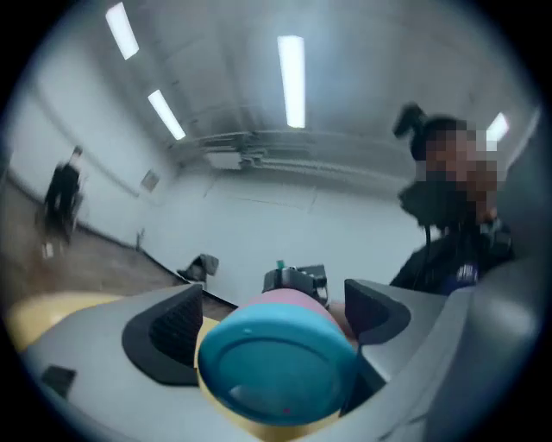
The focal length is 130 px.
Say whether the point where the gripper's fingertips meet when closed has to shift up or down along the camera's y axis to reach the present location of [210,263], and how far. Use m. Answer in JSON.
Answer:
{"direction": "down", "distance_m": 0.845}

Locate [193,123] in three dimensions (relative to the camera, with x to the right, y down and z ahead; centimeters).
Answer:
(-258.7, -304.3, 313.3)

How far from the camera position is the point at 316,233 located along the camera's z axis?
2.828 metres

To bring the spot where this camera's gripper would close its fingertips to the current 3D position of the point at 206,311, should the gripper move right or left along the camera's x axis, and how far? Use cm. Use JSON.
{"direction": "left", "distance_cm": 135.8}

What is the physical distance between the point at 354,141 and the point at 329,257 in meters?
2.837

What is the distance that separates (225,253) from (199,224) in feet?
4.333

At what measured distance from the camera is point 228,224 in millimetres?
3313

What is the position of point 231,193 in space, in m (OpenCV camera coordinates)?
(-1.331, -0.774, 3.757)

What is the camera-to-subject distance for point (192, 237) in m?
3.334

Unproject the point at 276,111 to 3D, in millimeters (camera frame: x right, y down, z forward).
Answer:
(14, -2568, 2579)

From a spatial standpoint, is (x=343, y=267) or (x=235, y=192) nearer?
(x=343, y=267)

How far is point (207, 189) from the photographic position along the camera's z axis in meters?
4.037

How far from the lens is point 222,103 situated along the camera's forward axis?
99.08 inches

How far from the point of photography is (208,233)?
130.13 inches

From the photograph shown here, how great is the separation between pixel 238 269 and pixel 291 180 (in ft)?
8.846

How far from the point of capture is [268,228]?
308.3 cm

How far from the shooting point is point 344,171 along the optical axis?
2942 mm

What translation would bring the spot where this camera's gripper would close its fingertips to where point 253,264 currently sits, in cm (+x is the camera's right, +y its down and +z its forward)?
(-51.3, 95.2, 267.2)

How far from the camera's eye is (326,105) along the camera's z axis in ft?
7.068

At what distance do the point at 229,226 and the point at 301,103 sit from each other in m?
3.086

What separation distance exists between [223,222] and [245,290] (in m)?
1.825

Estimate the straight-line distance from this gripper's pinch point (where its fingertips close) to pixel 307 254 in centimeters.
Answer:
273.7

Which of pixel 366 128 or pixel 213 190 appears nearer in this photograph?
pixel 366 128

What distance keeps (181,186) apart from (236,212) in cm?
310.5

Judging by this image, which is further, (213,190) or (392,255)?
(213,190)
